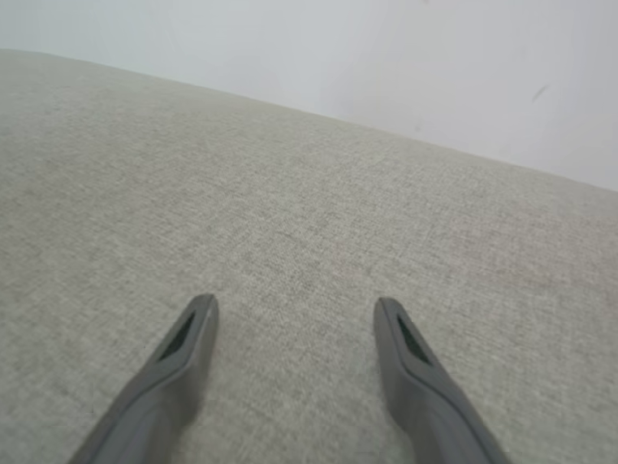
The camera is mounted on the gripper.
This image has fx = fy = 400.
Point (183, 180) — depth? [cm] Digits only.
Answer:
17.3
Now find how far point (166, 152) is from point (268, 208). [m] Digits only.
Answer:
0.071
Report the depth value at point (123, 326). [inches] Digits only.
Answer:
4.0
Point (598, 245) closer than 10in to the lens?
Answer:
yes
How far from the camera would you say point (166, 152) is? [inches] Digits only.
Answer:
7.6
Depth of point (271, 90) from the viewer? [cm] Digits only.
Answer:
59.2
